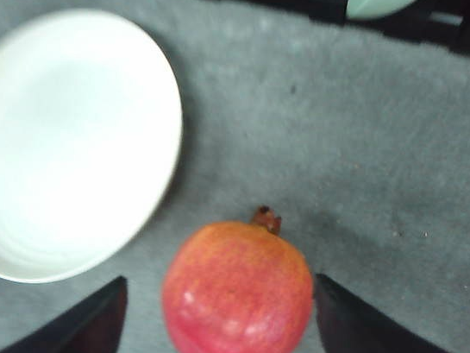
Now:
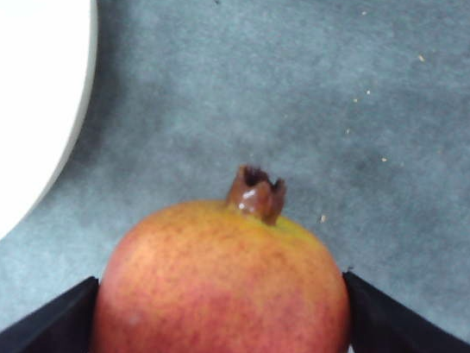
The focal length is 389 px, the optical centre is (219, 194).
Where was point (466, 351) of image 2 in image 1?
on the gripper
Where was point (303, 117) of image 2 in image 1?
[293, 199]
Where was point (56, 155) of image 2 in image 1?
[150, 208]
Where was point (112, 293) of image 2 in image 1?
[182, 265]
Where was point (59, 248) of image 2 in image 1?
[134, 275]
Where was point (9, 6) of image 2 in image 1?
[131, 131]
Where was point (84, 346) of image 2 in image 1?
on the gripper
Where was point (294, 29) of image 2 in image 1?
[289, 151]
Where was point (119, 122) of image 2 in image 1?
[184, 197]
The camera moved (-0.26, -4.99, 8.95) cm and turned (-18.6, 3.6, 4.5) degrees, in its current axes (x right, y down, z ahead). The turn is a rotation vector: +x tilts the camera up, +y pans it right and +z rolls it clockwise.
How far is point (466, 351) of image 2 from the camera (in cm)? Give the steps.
In image 1: it moves with the camera, so can't triangulate
Depth by eye ≈ 7.4 cm
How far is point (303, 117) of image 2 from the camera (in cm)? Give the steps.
In image 1: (293, 199)
Lens distortion: small
Without the rotation = (293, 199) rotated by (18.6, -3.6, -4.5) degrees = (266, 64)
Shift in y = 64 − 117 = -53 px
Pixels from centre = 64 − 194 = -130 px
Depth = (focal length × move down − pixels from centre × move ahead) ÷ shift = (389 × (-4.99) − (-130) × 8.95) ÷ (-53) = (-1941.11 − (-1163.5)) ÷ (-53) = -777.61 ÷ (-53) = 14.7 cm
